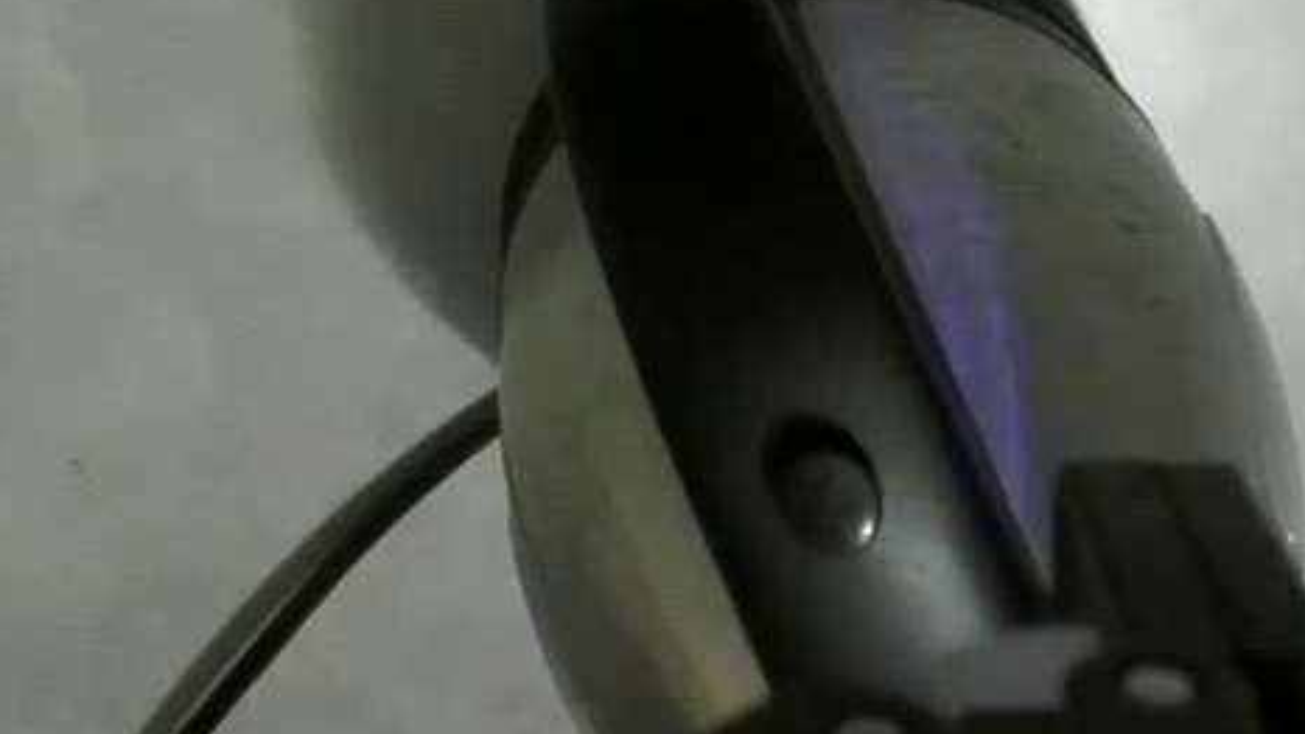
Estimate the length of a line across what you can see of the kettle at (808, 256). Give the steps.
Real size ≈ 13.6 cm
Endpoints: (500, 365), (1155, 134)
Apparent size = √((1155 - 500)² + (365 - 134)²) = 695 px
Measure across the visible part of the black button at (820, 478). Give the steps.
Real size ≈ 1.9 cm
Endpoints: (801, 419), (845, 552)
Apparent size = √((845 - 801)² + (552 - 419)²) = 140 px
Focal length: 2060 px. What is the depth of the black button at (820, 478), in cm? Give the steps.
Distance from the camera = focal length × real size / apparent size = 2060 × 1.9 / 140 = 28.0 cm
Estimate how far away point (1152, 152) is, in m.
0.415
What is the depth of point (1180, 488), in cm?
16.1
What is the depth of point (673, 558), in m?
0.325
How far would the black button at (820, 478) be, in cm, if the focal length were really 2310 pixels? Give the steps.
Distance from the camera = focal length × real size / apparent size = 2310 × 1.9 / 140 = 31.4 cm
